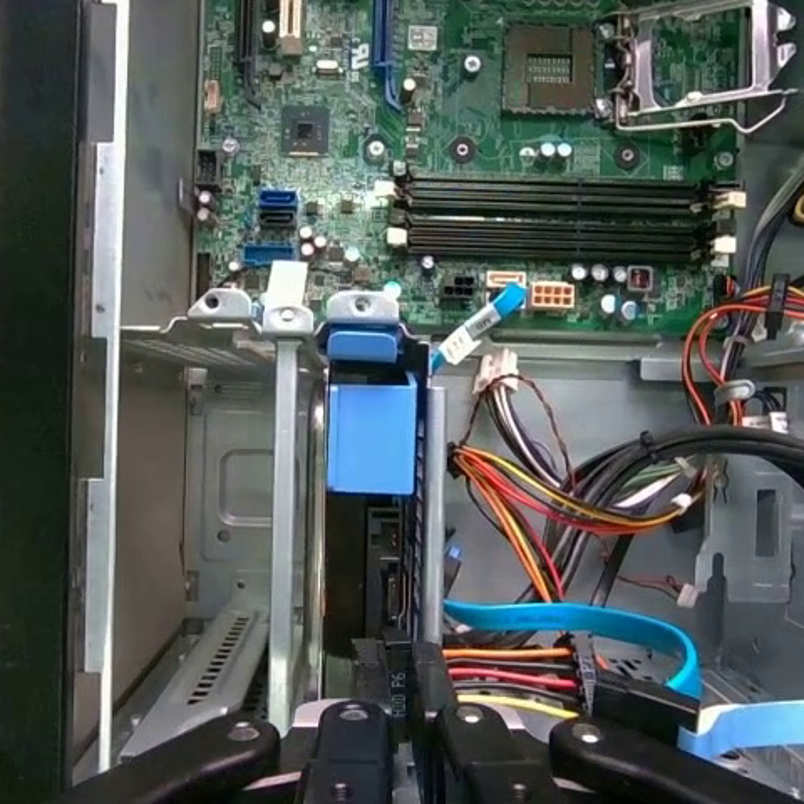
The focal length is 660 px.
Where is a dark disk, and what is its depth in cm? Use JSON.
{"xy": [461, 149], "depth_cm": 30.0}
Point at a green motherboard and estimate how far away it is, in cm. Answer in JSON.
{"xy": [360, 121], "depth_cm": 30.1}
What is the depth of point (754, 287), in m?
0.289
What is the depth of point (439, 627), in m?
0.171
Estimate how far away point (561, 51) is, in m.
0.299
